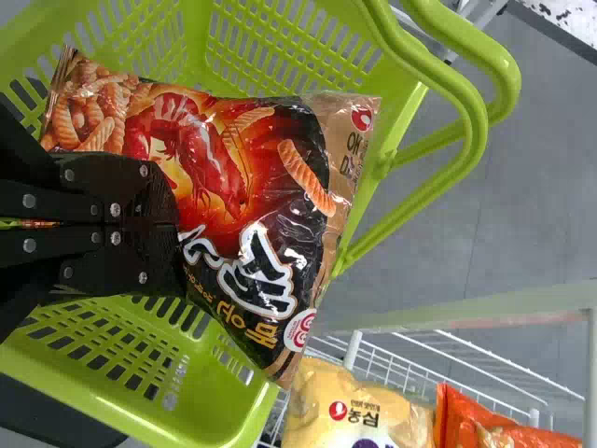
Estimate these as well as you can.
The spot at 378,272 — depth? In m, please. About 1.22 metres
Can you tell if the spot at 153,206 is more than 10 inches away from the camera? Nope
